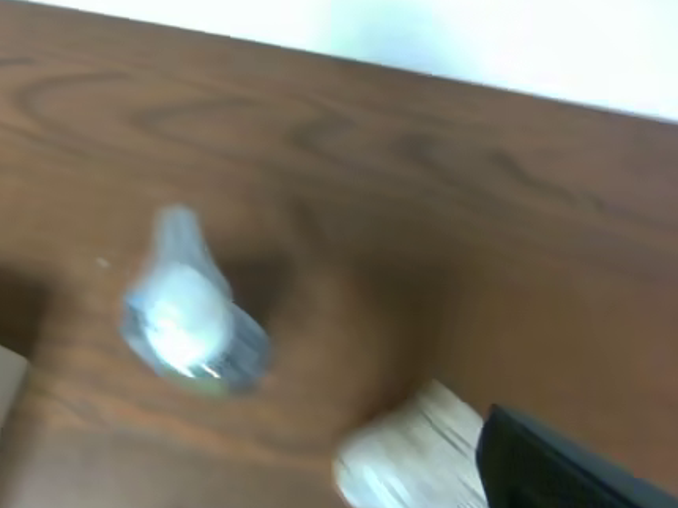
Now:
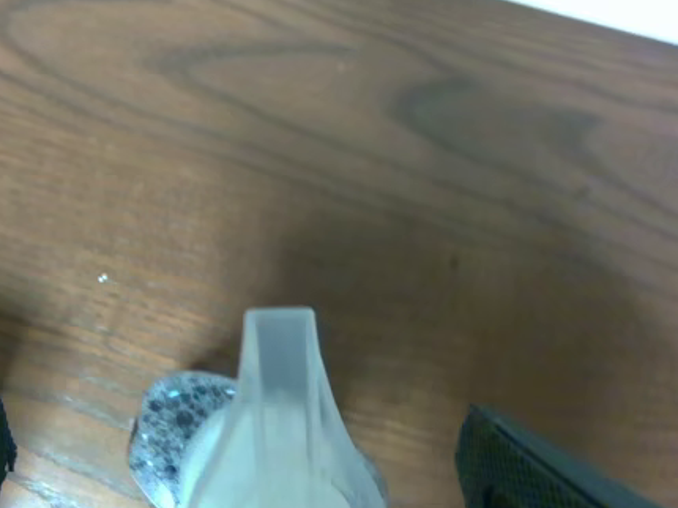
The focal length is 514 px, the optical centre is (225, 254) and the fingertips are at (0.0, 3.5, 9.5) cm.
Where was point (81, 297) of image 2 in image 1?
[86, 274]
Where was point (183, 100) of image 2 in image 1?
[151, 143]
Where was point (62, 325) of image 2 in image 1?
[75, 294]
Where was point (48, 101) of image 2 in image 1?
[58, 149]
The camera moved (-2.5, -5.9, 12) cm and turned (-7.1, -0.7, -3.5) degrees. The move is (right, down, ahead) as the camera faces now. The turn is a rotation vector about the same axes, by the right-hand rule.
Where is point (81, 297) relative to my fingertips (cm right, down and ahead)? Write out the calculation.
Same point in image 1: (86, 274)
Lens distortion: small
Without the rotation = (86, 274) rotated by (7.1, 0.7, 3.5) degrees = (93, 202)
Shift in y = 202 − 297 = -95 px
Pixels from centre = 202 − 254 = -52 px
Depth = (focal length × move down − pixels from centre × move ahead) / shift = (514 × (-5.9) − (-52) × 12) / (-95) = (-3032.6 − (-624)) / (-95) = -2408.6 / (-95) = 25.4 cm
Right of the camera = (x − centre x) × depth / focal length = (81 − 225) × 25.4 / 514 = -7.1 cm
Down from the camera = (y − centre y) × depth / focal length = (297 − 254) × 25.4 / 514 = 2.1 cm
Offset = (right, down, depth) − fingertips = (-7.1, 2.1, 25.4) − (0.0, 3.5, 9.5) = (-7.1, -1.4, 15.9) cm
Would the fingertips close on that exact spot? no
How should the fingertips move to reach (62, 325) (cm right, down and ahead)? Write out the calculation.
Same point in image 1: (75, 294)
Lens distortion: small
Without the rotation = (75, 294) rotated by (7.1, 0.7, 3.5) degrees = (82, 221)
Shift in y = 221 − 325 = -104 px
Pixels from centre = 221 − 254 = -33 px
Depth = (focal length × move down − pixels from centre × move ahead) / shift = (514 × (-5.9) − (-33) × 12) / (-104) = (-3032.6 − (-396)) / (-104) = -2636.6 / (-104) = 25.4 cm
Right of the camera = (x − centre x) × depth / focal length = (62 − 225) × 25.4 / 514 = -8.1 cm
Down from the camera = (y − centre y) × depth / focal length = (325 − 254) × 25.4 / 514 = 3.5 cm
Offset = (right, down, depth) − fingertips = (-8.1, 3.5, 25.4) − (0.0, 3.5, 9.5) = (-8.1, 0.0, 15.9) cm
Would the fingertips close on that exact spot? no
